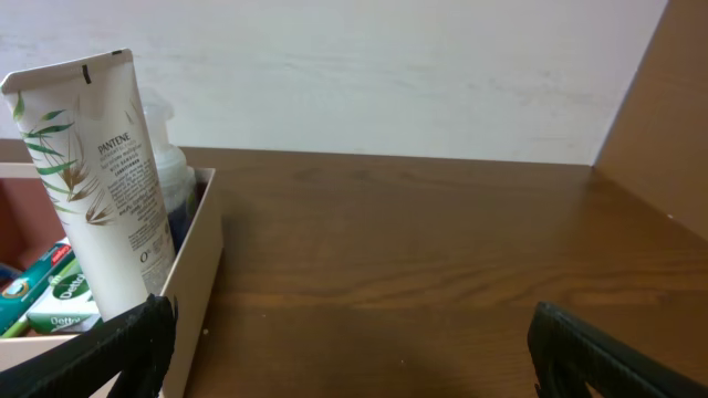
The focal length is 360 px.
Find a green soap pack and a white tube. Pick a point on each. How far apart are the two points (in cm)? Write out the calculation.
Green soap pack: at (62, 313), depth ~ 25.9 cm
White tube: at (72, 100), depth ~ 15.9 cm
Gap across the image ~ 15.4 cm
Depth gap = 25.9 - 15.9 = 10.0 cm
Total distance = sqrt(gap across the image**2 + depth gap**2) = sqrt(15.4**2 + 10.0**2) = 18.4 cm
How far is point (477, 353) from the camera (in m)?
0.294
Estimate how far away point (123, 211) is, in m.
0.185
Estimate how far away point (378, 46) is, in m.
0.548
